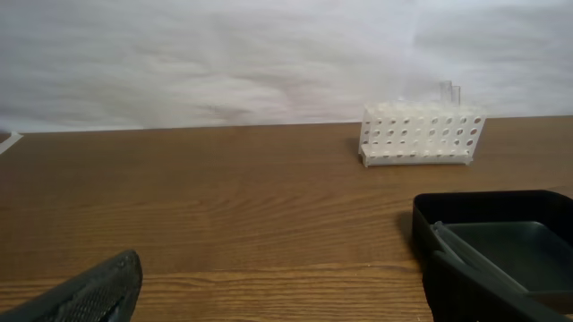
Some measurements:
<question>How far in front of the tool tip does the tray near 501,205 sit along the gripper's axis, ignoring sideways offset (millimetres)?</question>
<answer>236</answer>
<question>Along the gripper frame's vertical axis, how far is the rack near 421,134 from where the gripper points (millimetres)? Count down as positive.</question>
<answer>92</answer>
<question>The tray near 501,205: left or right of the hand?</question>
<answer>right</answer>
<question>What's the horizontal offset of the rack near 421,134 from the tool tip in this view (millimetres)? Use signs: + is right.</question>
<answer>199</answer>
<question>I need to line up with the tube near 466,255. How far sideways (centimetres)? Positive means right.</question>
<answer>19.1</answer>
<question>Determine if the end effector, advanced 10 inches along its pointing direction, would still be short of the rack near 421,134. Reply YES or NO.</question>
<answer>YES</answer>
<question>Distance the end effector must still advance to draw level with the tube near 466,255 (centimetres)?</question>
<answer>17.7</answer>
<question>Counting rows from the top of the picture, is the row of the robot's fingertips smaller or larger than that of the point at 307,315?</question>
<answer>smaller</answer>
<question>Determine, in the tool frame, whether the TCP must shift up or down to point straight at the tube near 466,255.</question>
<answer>down</answer>
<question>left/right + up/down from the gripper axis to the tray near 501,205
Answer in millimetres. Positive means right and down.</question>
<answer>255, 130</answer>
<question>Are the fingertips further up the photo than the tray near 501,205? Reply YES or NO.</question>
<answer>NO</answer>
